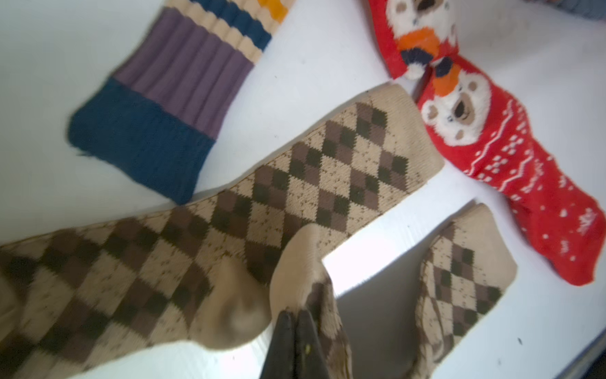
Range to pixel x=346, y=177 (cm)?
16.6 centimetres.
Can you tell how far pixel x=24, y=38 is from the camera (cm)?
12.2 centimetres from the camera.
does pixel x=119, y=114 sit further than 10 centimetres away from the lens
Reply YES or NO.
YES
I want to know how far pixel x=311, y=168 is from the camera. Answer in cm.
The depth is 15.8 centimetres.
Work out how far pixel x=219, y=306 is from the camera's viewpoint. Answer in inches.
Pixel x=219, y=306 sits about 4.9 inches away.
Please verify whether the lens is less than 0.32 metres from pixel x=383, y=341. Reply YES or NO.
YES
